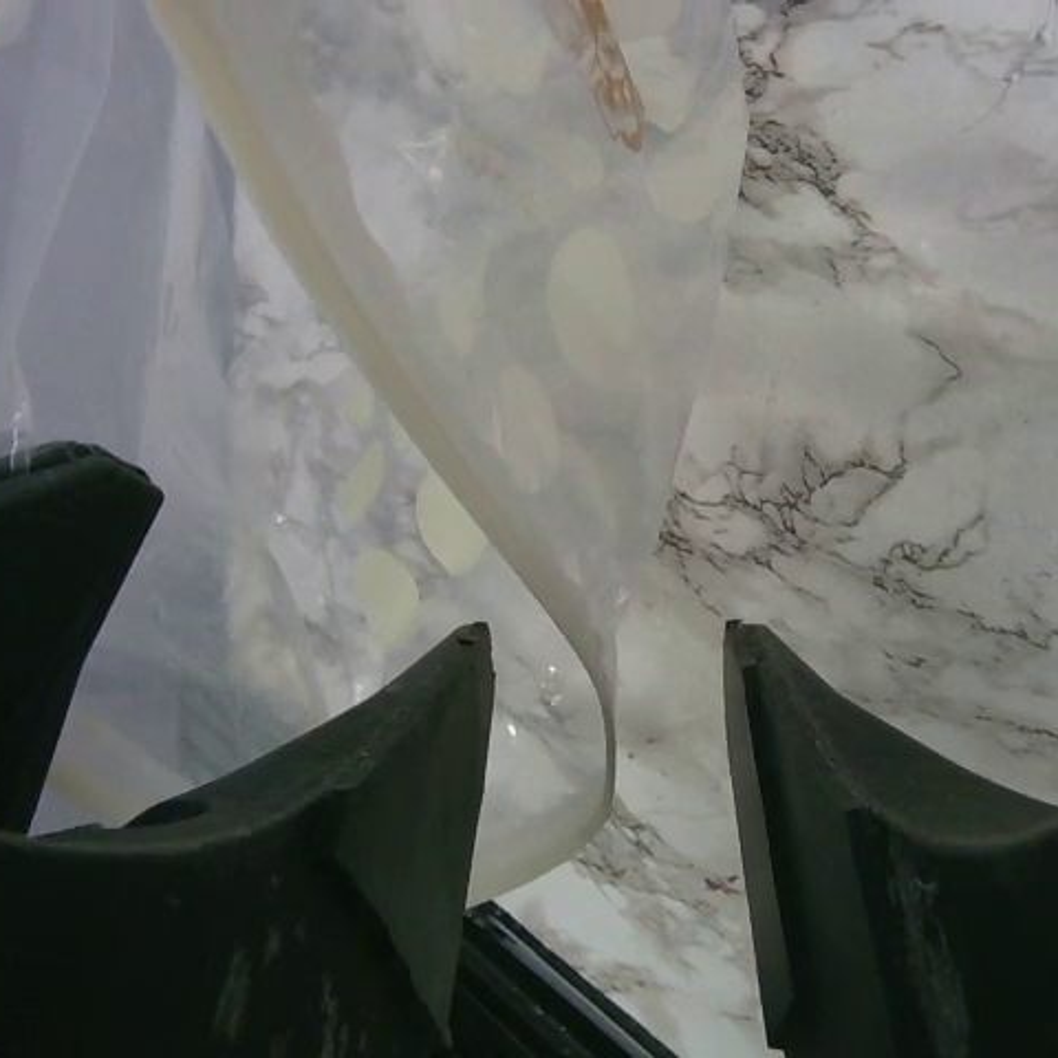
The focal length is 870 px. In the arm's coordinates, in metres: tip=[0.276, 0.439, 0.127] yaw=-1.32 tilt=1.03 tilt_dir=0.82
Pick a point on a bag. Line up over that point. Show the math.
Bag: at (499, 170)
Going straight down, the gripper lands at: (901, 583)
Gap right in the image ≈ -0.145 m
Gap up in the image ≈ 0.139 m
Image right, in the arm's axes = (cos(yaw), sin(yaw)) = (cos(-1.32), sin(-1.32)) = (0.248, -0.969)
Image up, in the arm's axes = (-sin(yaw), cos(yaw)) = (0.969, 0.248)
Move = gap right · image right + gap up · image up = -0.145 · (0.248, -0.969) + 0.139 · (0.969, 0.248) = (0.099, 0.175) m
Target = tip + move = (0.276, 0.439) + (0.099, 0.175) = (0.375, 0.614) m
Length of the move = √(0.099² + 0.175²) = 0.201 m
Lined up before the move (within 0.02 m)? 0.201 ≥ 0.02, so no
